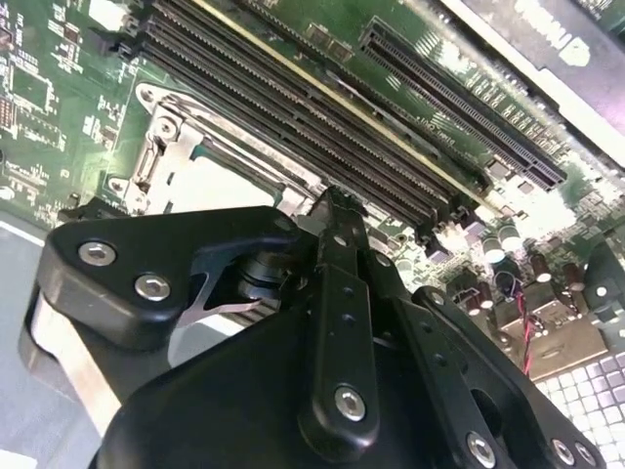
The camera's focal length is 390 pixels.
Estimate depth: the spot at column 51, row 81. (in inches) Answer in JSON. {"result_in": 6.2}
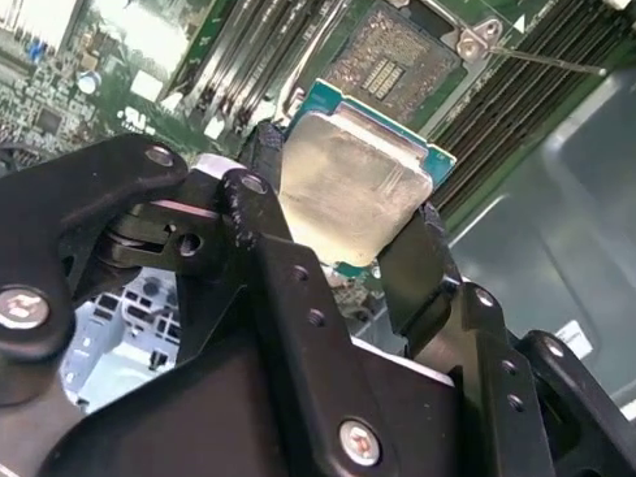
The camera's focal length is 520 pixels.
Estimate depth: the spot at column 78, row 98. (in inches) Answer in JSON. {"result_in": 10.0}
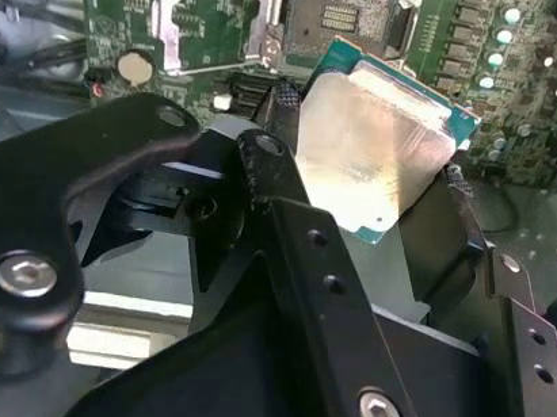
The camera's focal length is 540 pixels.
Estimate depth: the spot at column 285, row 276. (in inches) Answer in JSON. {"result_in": 3.1}
